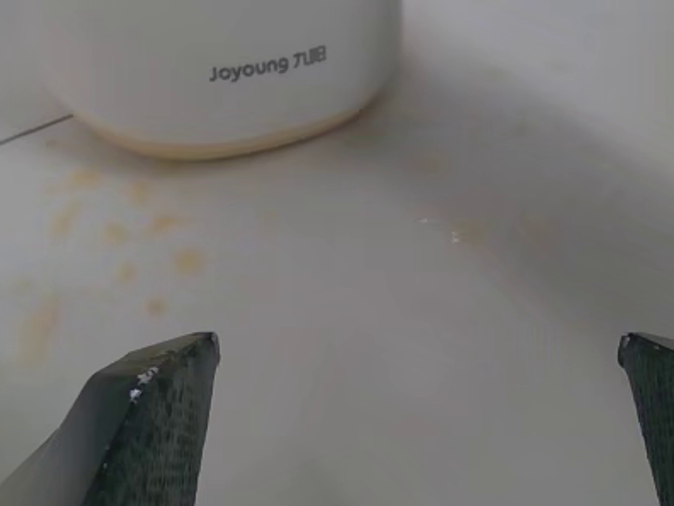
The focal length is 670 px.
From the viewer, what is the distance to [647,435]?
9.2 cm

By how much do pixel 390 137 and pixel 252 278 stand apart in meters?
0.08

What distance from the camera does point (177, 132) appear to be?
0.22 m

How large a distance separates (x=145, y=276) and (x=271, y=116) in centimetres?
6.8

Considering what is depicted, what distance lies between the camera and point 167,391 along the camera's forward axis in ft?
0.26

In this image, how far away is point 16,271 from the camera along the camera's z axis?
0.19 m

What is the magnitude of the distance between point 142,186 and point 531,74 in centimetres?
15.7

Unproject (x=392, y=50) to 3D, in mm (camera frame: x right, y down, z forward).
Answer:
(20, -73, 247)

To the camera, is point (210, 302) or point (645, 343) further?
point (210, 302)

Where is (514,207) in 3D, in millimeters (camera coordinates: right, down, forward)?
(55, -14, 208)

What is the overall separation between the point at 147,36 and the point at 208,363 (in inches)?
5.28

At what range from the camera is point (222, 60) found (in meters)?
0.21

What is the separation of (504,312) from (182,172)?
0.377ft

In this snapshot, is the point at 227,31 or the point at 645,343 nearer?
the point at 645,343

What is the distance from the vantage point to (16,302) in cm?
18.3

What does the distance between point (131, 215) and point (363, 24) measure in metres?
0.10

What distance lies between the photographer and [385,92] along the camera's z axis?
10.06 inches

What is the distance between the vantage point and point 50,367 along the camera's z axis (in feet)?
0.55

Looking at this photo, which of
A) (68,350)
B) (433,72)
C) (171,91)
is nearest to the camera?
(68,350)

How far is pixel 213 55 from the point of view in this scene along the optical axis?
205 millimetres

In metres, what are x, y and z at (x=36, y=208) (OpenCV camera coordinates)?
(-0.093, -0.014, 0.211)

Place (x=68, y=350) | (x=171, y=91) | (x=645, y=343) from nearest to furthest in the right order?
1. (x=645, y=343)
2. (x=68, y=350)
3. (x=171, y=91)
